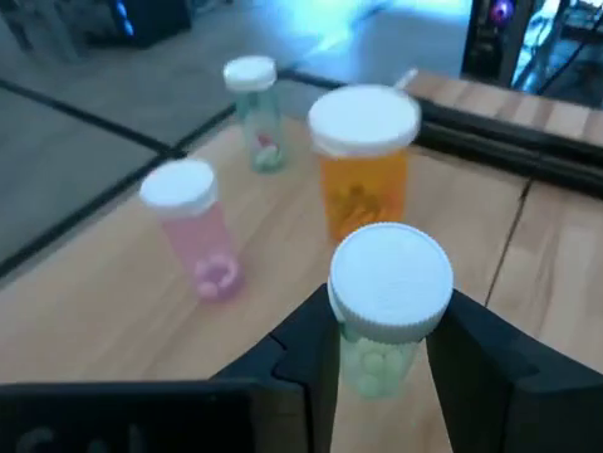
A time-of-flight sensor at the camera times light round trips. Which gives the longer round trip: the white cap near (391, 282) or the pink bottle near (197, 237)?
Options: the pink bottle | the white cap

the pink bottle

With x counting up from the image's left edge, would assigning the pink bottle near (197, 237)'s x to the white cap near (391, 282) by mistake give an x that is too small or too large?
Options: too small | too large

too small

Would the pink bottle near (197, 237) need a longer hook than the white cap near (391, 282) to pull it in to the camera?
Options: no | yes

yes

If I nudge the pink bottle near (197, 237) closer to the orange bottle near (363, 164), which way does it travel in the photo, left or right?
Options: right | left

right

